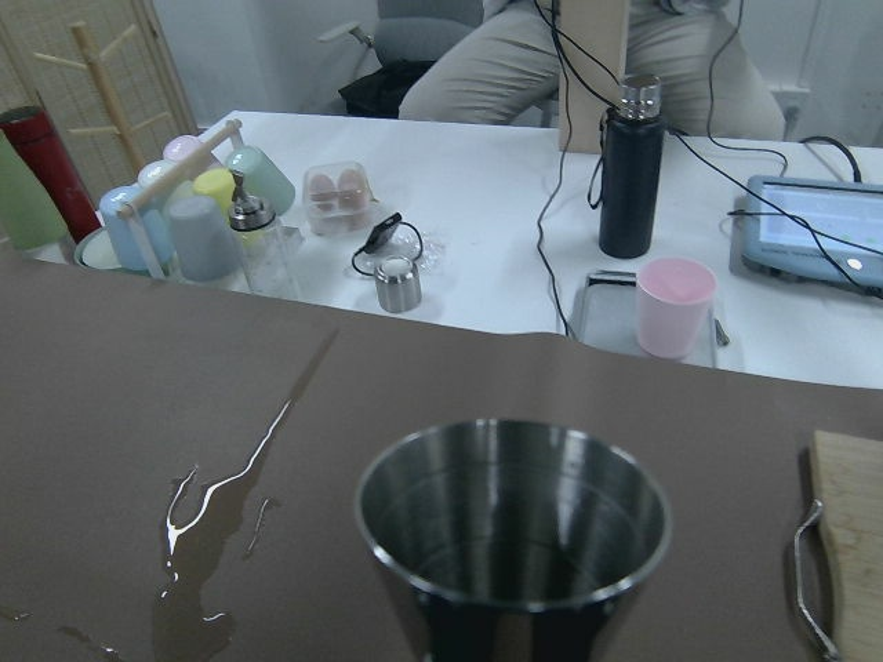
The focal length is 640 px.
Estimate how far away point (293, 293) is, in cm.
77.4
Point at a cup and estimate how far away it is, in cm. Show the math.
Position in the image: (676, 286)
Opposite edges: (636, 308), (709, 308)
Apparent size = 709 - 636 = 73 px
True size ≈ 6.7 cm
Distance from the camera = focal length × true size / apparent size = 640 × 6.7 / 73 = 58.7 cm
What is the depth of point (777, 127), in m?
1.135
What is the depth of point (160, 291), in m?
0.720
